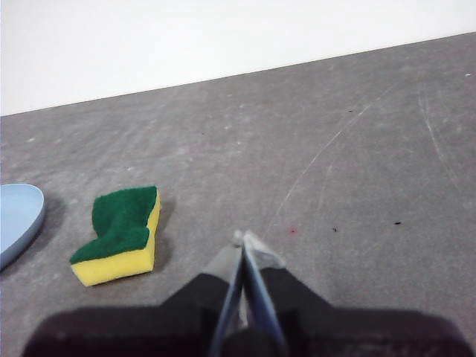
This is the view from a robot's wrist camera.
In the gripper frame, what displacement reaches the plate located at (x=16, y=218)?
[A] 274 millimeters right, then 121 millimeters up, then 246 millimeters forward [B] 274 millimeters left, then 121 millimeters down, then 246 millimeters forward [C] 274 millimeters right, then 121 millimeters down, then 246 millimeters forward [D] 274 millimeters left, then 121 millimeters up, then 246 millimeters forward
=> B
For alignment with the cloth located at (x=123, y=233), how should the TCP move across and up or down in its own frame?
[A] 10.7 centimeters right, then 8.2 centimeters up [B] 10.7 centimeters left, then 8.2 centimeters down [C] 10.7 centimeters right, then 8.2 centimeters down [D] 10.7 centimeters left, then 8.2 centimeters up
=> B
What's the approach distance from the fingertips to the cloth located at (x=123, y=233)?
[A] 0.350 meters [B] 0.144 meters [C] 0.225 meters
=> B
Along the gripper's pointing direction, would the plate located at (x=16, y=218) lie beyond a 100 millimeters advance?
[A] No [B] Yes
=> B
